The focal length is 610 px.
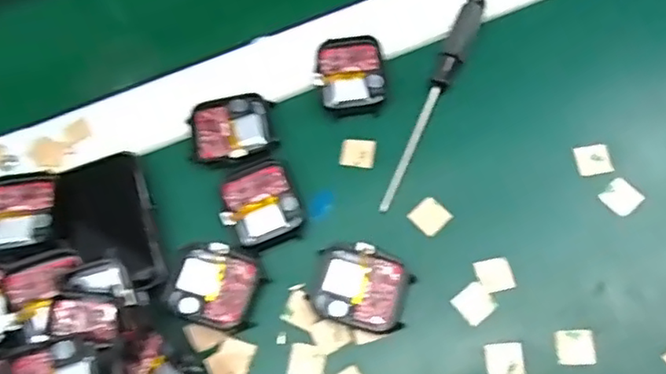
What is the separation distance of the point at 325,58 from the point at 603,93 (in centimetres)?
15.0

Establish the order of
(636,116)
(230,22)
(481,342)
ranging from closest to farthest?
(481,342), (636,116), (230,22)

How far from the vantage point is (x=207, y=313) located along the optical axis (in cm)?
29.8

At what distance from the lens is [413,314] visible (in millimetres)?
290

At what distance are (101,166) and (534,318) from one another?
0.755ft

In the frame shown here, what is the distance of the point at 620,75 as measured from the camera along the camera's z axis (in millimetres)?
321

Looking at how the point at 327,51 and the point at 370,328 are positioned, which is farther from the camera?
the point at 327,51

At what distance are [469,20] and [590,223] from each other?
0.419ft

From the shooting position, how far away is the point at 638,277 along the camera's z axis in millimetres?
281

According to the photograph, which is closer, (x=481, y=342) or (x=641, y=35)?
(x=481, y=342)

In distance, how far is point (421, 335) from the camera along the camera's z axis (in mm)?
287

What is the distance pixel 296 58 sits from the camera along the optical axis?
34.1 cm

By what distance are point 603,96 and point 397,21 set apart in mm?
122

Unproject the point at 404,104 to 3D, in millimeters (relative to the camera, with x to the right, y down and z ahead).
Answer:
(39, -45, 327)

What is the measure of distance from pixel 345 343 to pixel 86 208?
146mm

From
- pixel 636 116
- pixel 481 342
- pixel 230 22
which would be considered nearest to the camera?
pixel 481 342

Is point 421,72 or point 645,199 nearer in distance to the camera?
point 645,199

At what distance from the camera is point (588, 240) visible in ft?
0.949

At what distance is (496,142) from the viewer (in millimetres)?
313

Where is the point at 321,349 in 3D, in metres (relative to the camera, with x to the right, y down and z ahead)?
(-0.005, 0.077, 0.291)

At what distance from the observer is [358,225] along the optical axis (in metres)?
0.307

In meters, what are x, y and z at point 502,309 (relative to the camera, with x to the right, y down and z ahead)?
(0.080, 0.058, 0.286)

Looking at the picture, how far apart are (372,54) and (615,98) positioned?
13.2cm
